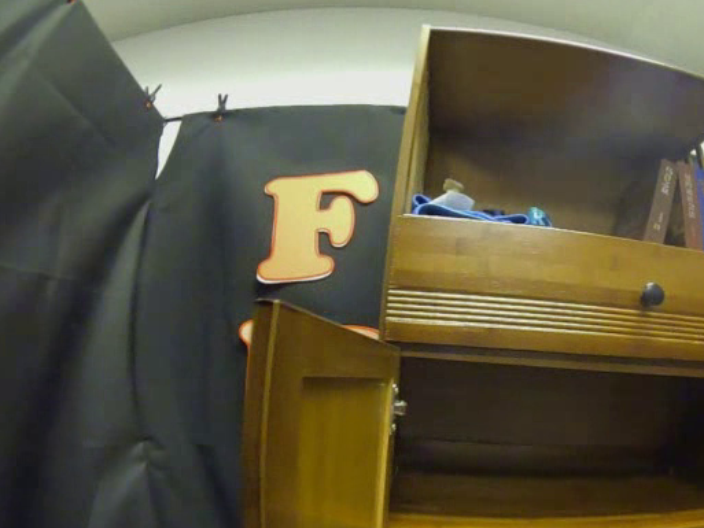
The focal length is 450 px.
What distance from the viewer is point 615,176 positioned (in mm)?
749

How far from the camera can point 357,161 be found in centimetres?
102.5

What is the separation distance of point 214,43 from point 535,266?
169.7 cm

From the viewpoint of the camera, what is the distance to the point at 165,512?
77.7cm

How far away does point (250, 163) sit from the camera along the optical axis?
3.440 feet

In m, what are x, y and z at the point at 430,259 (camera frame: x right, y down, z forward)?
(0.067, -0.005, 0.377)

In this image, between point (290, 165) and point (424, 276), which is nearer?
point (424, 276)

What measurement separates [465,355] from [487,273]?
8.3 centimetres

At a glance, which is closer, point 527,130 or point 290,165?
point 527,130

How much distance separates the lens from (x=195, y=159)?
1054 millimetres

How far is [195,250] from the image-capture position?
988 mm

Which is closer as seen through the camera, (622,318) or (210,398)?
(622,318)

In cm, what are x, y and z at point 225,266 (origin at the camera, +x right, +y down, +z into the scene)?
(-29.1, -0.2, 99.0)

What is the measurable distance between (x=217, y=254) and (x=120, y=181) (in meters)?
0.330

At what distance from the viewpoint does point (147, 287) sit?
924 millimetres

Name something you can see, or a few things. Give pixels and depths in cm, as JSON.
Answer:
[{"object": "dark knob", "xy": [651, 295], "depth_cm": 32.5}]

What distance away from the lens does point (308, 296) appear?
3.116 feet

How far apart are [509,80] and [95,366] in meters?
0.988
